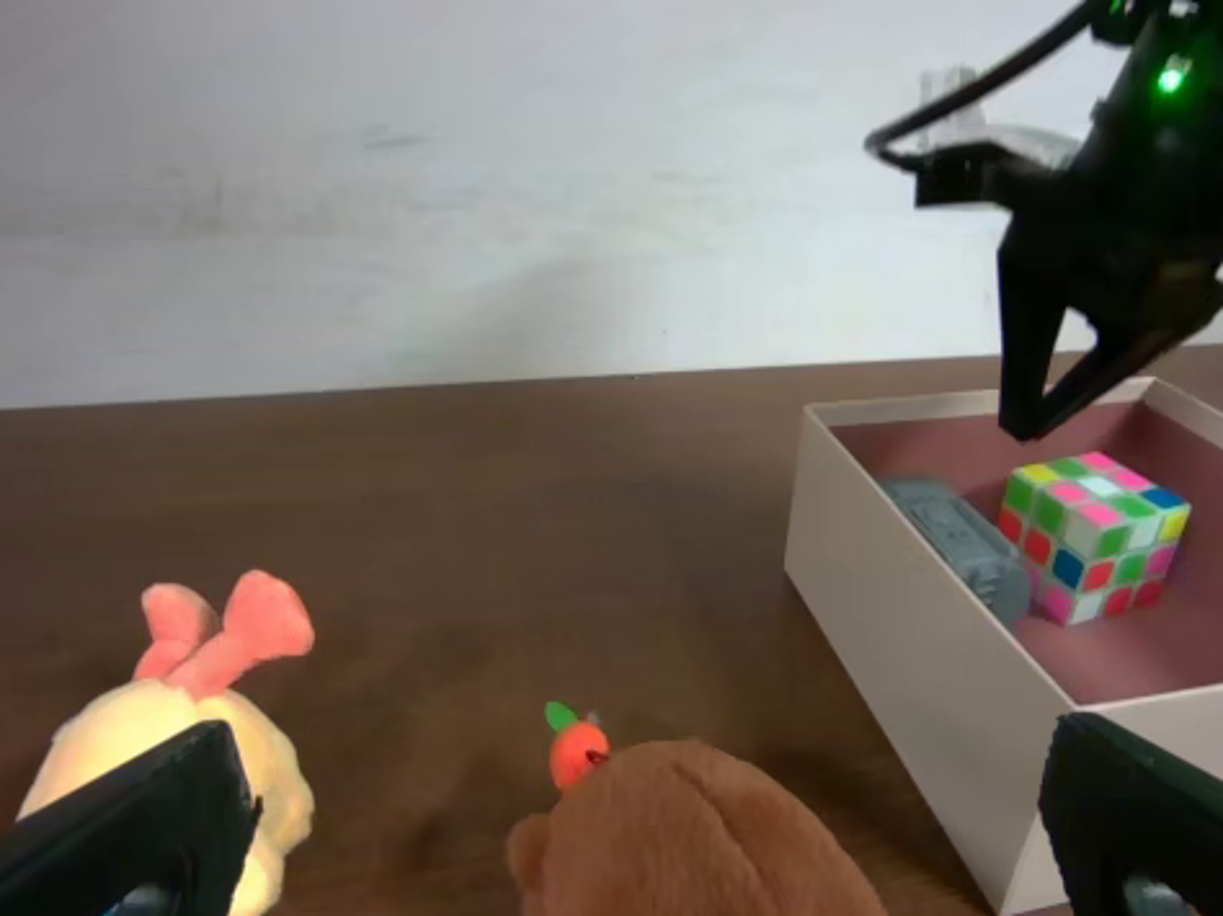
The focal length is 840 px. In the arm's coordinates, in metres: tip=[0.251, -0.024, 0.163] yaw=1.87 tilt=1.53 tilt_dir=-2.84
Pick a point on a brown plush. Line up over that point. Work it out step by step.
Brown plush: pixel (679, 847)
Spot straight below the gripper: below the picture
Gap right in the picture ≈ 0.009 m
Gap up in the picture ≈ 0.056 m
Picture right, in the arm's axes = (cos(yaw), sin(yaw)) = (cos(1.87), sin(1.87)) = (-0.295, 0.956)
Picture up, in the arm's axes = (-sin(yaw), cos(yaw)) = (-0.956, -0.295)
Move = gap right * picture right + gap up * picture up = 0.009 * (-0.295, 0.956) + 0.056 * (-0.956, -0.295) = (-0.056, -0.008) m
Target = tip + move = (0.251, -0.024) + (-0.056, -0.008) = (0.195, -0.032) m
Distance to move = sqrt((-0.056)^2 + (-0.008)^2) = 0.057 m
Lined up to begin with (within 0.02 m)? 0.057 >= 0.02, so no
